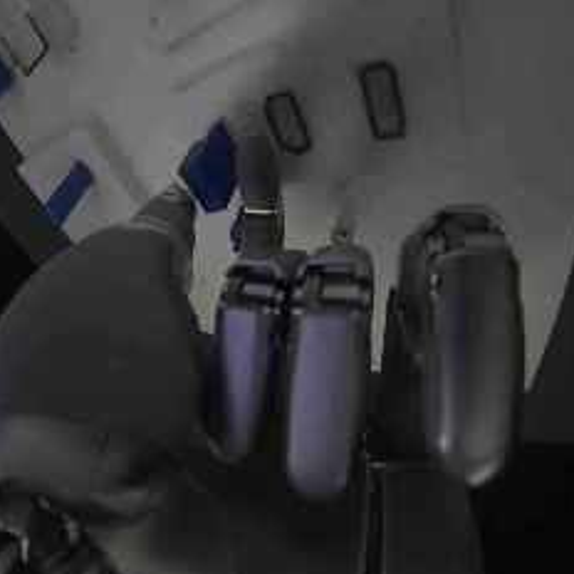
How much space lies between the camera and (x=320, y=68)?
10.5cm

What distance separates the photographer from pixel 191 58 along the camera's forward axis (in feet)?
0.410

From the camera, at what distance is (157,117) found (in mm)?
157

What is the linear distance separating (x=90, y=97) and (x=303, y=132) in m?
0.134

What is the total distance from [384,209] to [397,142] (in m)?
0.039

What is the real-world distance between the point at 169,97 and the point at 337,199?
3.43 inches

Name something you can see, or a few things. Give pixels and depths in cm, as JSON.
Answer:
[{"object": "peg", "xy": [211, 159], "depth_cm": 12.9}]

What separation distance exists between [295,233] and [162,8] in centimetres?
11.5

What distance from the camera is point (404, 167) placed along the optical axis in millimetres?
122

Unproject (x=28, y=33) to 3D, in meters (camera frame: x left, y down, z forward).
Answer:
(0.122, -0.098, 0.109)

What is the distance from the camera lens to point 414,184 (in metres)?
0.137

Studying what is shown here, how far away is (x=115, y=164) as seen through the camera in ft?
0.609

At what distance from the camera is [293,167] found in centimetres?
14.2

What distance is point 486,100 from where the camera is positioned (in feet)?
0.331

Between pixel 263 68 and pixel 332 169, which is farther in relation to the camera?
pixel 332 169

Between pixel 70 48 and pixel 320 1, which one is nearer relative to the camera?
pixel 320 1

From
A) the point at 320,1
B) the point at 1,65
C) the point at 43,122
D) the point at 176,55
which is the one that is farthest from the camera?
the point at 43,122

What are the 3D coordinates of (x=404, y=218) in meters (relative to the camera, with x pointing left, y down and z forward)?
(-0.055, -0.023, 0.152)
